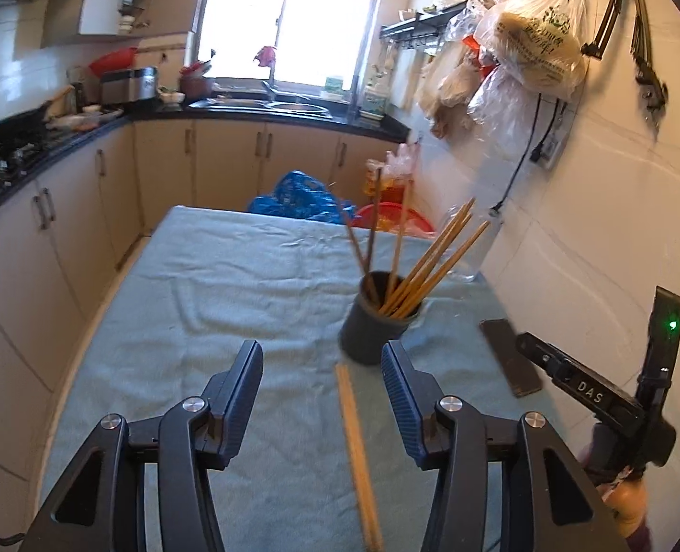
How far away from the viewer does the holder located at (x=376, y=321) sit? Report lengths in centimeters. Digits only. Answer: 32.3
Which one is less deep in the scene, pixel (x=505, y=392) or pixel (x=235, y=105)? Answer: pixel (x=505, y=392)
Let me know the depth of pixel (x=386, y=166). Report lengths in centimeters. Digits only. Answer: 126.0
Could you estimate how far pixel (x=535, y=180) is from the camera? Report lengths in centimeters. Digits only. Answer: 59.9
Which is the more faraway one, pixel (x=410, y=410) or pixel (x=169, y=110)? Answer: pixel (x=169, y=110)
